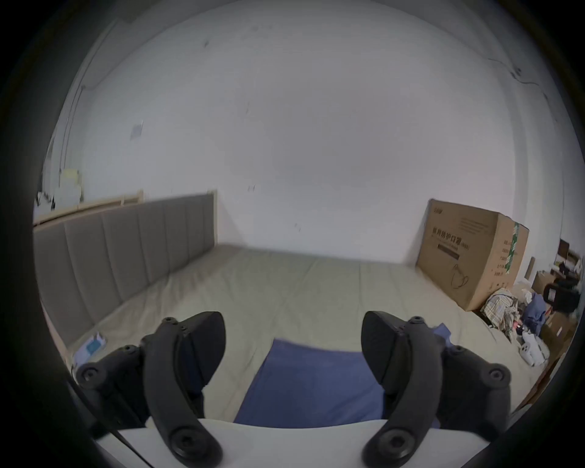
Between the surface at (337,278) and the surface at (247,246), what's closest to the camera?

the surface at (337,278)

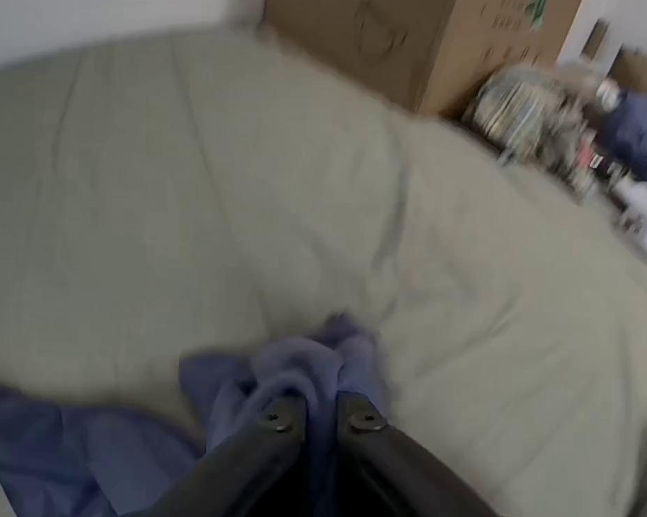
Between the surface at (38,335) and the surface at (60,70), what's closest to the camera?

the surface at (38,335)

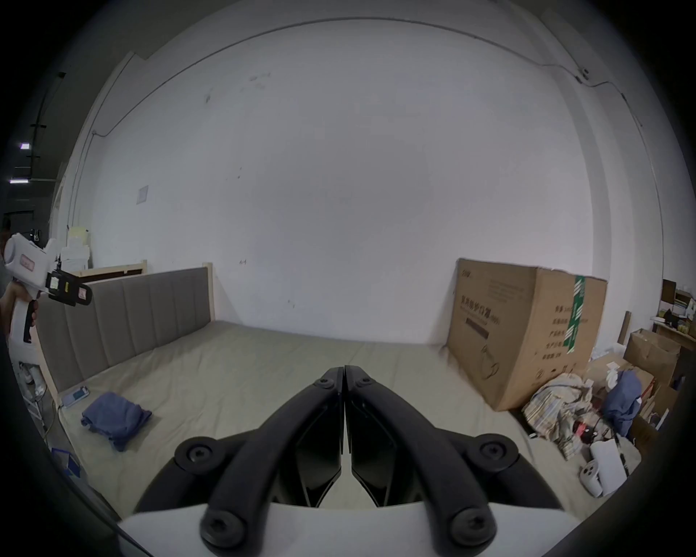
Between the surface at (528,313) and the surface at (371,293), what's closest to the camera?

the surface at (528,313)

